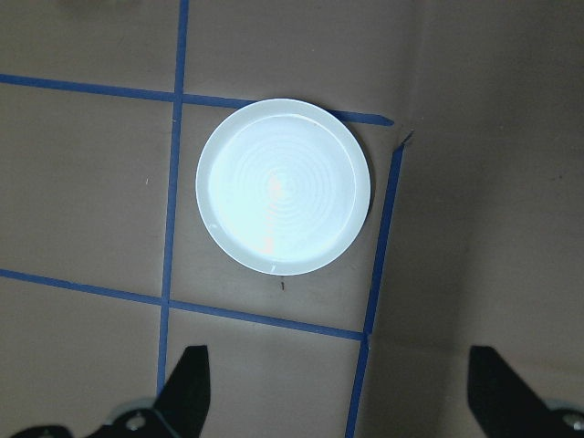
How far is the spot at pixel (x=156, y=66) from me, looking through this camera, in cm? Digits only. 45.1
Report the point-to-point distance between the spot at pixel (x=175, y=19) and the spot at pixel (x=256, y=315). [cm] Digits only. 33.2
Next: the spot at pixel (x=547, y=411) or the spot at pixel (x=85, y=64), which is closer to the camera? spot at pixel (x=547, y=411)
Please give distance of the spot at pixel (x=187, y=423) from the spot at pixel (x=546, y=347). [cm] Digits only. 44.3
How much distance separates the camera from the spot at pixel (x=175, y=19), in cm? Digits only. 44.0
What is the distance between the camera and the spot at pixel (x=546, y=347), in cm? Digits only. 44.1
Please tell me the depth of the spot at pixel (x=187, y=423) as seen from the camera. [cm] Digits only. 11.8
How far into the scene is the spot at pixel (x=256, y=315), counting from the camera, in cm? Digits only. 48.5
